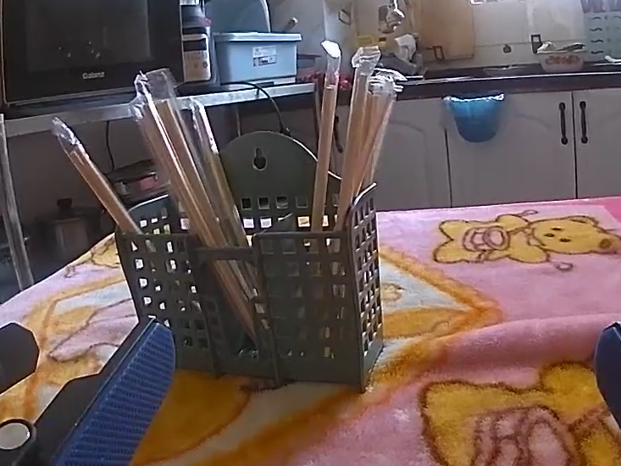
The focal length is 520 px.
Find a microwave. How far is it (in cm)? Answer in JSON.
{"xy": [39, 36], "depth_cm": 78.6}
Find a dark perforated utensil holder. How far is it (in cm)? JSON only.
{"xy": [316, 312], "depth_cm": 31.6}
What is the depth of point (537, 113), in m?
1.55
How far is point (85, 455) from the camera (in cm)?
6.7
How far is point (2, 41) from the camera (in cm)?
73.5
